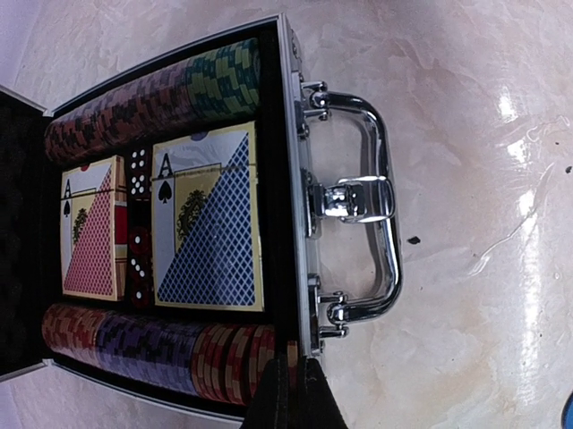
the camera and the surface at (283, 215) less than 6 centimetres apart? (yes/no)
No.

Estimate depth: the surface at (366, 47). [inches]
Approx. 6.3 inches.

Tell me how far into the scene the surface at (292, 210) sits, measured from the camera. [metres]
Approx. 0.130 metres.

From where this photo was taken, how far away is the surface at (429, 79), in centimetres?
Approx. 14.7 centimetres.

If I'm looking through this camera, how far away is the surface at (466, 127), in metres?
Approx. 0.139 metres.

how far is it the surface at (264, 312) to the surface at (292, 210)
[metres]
Approx. 0.048 metres.

